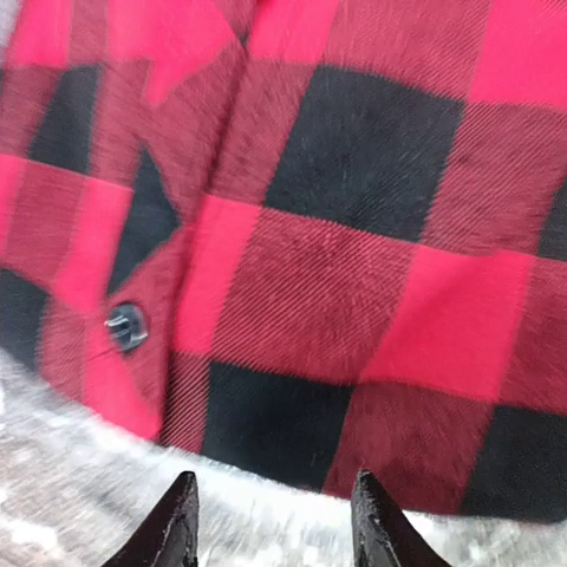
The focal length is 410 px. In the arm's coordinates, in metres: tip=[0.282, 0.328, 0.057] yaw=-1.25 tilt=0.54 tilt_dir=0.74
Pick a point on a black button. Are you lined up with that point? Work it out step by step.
Black button: at (125, 324)
Spot straight below the gripper: (290, 463)
Gap right in the image: about -0.043 m
Gap up in the image: about 0.042 m
Image right, in the arm's axes = (cos(yaw), sin(yaw)) = (cos(-1.25), sin(-1.25)) = (0.315, -0.949)
Image up, in the arm's axes = (-sin(yaw), cos(yaw)) = (0.949, 0.315)
Move = gap right * image right + gap up * image up = -0.043 * (0.315, -0.949) + 0.042 * (0.949, 0.315) = (0.026, 0.054) m
New position = tip + move = (0.282, 0.328) + (0.026, 0.054) = (0.308, 0.382) m
Length of the move = sqrt(0.026^2 + 0.054^2) = 0.060 m
Lined up (within 0.02 m)? 0.060 >= 0.02, so no
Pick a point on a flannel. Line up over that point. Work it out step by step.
Flannel: at (353, 206)
Spot straight below the gripper: (290, 463)
Gap right in the image: about 0.019 m
Gap up in the image: about 0.071 m
Image right, in the arm's axes = (cos(yaw), sin(yaw)) = (cos(-1.25), sin(-1.25)) = (0.315, -0.949)
Image up, in the arm's axes = (-sin(yaw), cos(yaw)) = (0.949, 0.315)
Move = gap right * image right + gap up * image up = 0.019 * (0.315, -0.949) + 0.071 * (0.949, 0.315) = (0.073, 0.004) m
New position = tip + move = (0.282, 0.328) + (0.073, 0.004) = (0.355, 0.332) m
Length of the move = sqrt(0.073^2 + 0.004^2) = 0.073 m
Lined up before moving (within 0.02 m)? 0.073 >= 0.02, so no
